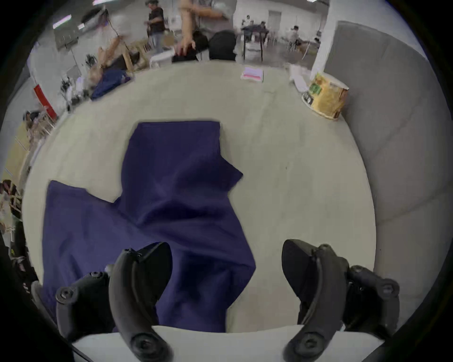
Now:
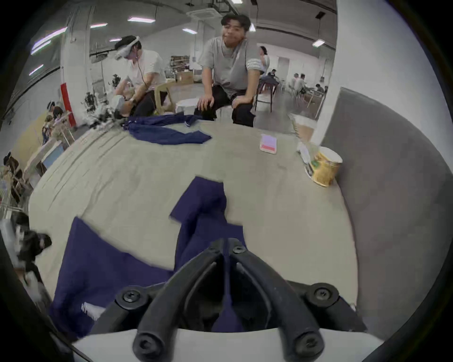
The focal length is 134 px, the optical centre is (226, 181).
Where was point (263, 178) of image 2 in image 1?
[244, 103]
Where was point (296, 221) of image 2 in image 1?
[295, 153]
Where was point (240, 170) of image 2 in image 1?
[214, 97]
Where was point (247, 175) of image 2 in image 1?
[222, 101]
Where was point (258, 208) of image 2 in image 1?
[237, 136]
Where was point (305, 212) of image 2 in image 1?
[308, 144]
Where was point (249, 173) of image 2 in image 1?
[225, 99]
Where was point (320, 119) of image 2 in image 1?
[317, 60]
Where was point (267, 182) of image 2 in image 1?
[250, 106]
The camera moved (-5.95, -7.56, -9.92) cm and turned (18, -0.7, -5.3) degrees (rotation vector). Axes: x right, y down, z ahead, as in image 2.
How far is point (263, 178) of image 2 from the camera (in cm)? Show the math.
In image 1: (244, 103)
Lens distortion: too large to triangulate
Depth by eye ~ 42.5 cm
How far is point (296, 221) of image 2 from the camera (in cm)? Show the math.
In image 1: (295, 153)
Lens distortion: too large to triangulate
Depth by eye ~ 32.2 cm
